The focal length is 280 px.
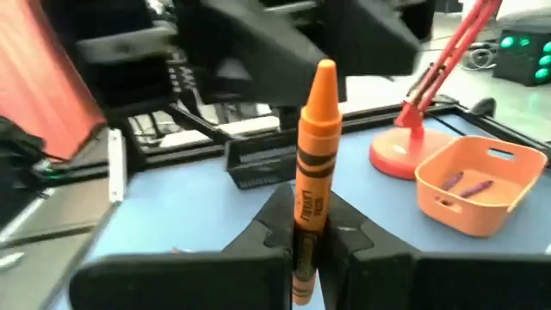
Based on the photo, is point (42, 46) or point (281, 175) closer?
point (281, 175)

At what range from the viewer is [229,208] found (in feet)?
1.518

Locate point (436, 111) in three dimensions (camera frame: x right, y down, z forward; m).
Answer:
(0.363, -0.095, 0.620)

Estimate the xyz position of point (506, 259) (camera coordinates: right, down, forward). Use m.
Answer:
(0.029, 0.013, 0.035)

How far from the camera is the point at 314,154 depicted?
62 millimetres

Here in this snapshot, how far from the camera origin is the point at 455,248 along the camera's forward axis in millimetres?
325

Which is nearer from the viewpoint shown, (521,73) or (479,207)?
(479,207)

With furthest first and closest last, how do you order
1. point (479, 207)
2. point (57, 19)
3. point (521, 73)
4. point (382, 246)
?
point (521, 73), point (479, 207), point (57, 19), point (382, 246)

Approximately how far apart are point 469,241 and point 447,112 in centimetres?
38.5

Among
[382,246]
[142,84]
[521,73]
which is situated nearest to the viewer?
[382,246]

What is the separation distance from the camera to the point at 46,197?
2318 millimetres

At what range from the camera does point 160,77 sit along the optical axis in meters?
0.143

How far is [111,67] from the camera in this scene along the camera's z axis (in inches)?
5.19

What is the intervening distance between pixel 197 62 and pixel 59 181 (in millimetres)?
706

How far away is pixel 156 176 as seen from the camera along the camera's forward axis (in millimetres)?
607

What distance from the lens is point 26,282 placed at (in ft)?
4.937

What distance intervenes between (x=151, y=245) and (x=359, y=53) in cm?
41.3

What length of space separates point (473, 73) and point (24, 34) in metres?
4.703

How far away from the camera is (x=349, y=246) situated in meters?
0.063

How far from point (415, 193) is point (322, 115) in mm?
420

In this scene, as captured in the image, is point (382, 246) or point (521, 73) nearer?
point (382, 246)

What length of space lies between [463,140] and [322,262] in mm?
434

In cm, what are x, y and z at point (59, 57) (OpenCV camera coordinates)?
(-224.6, -101.5, 290.1)
